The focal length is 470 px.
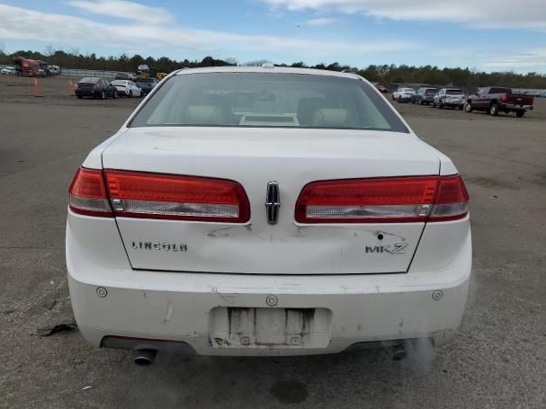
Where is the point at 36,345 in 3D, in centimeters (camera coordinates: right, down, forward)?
(-144, 86, 283)

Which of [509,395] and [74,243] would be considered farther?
[509,395]

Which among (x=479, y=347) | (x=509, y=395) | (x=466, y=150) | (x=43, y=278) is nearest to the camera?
(x=509, y=395)

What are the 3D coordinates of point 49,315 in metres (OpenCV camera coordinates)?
(-1.53, 0.76, 3.19)

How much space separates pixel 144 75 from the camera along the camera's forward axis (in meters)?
67.8

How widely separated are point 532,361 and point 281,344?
1.71m

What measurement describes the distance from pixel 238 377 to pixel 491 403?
1.33 meters

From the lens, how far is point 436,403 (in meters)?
2.42

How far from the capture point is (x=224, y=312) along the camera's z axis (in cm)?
196

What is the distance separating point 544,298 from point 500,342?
92cm

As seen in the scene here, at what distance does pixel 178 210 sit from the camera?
76.4 inches

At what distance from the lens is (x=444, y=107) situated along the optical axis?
38.1 metres

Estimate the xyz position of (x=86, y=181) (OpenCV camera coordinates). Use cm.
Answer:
(-80, -10, 201)

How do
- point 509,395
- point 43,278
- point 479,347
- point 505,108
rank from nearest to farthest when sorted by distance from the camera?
point 509,395, point 479,347, point 43,278, point 505,108

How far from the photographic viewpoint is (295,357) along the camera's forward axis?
2781mm

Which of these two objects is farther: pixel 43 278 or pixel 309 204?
pixel 43 278

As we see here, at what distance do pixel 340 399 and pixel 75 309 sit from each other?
55.0 inches

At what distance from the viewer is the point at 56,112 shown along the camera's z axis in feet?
63.0

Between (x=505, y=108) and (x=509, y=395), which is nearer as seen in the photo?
(x=509, y=395)

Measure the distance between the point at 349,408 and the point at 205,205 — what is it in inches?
51.3

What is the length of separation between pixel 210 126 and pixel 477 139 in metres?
14.1

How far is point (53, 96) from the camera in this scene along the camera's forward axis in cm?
3099

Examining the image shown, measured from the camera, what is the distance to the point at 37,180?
711 cm
